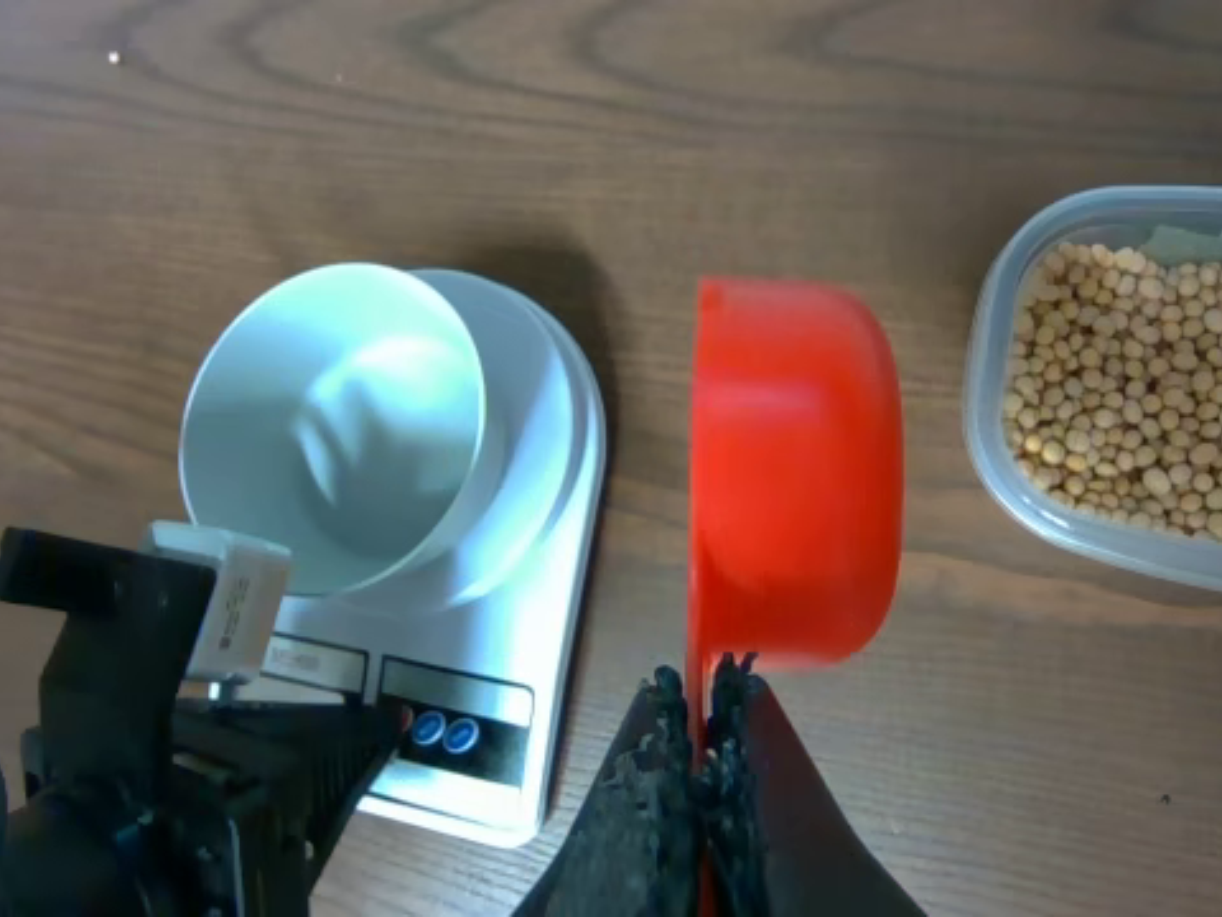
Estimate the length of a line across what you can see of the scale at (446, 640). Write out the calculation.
Physical size ≈ 20.7 cm
Opposite edges: (366, 811), (567, 332)
Apparent size = √((567 - 366)² + (811 - 332)²) = 519 px
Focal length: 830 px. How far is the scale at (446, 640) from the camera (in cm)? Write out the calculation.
Depth = focal length · physical size / apparent size = 830 · 20.7 / 519 = 33.1 cm
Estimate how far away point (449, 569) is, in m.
0.312
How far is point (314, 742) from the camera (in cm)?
26.7
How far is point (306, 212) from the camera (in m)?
0.413
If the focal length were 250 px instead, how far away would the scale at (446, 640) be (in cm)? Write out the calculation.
Depth = focal length · physical size / apparent size = 250 · 20.7 / 519 = 10.0 cm
